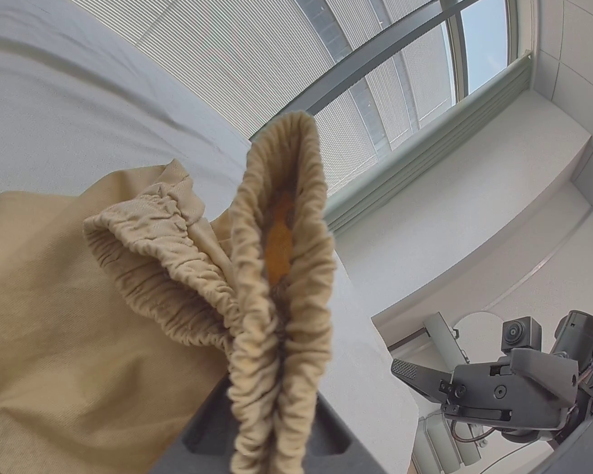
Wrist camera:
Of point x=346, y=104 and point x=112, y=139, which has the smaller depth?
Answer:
Looks like point x=112, y=139.
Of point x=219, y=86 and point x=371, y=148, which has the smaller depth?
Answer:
Looks like point x=219, y=86.
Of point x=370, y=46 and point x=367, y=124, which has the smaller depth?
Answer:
Looks like point x=370, y=46.
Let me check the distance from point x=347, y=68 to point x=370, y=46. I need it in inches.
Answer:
Around 8.2 inches, point to point.
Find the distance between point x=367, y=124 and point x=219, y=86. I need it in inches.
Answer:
It's about 38.9 inches.
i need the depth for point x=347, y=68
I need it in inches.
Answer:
Estimated at 45.4 inches.
